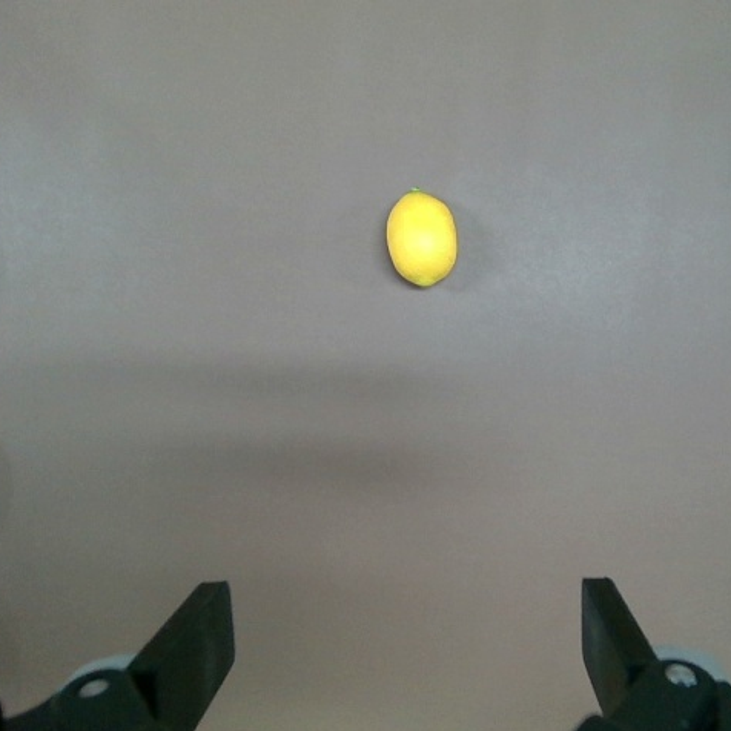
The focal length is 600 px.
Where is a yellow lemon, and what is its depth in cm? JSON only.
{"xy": [421, 238], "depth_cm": 52.7}
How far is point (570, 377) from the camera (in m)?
0.59
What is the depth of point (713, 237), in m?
0.57
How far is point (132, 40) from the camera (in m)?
0.56
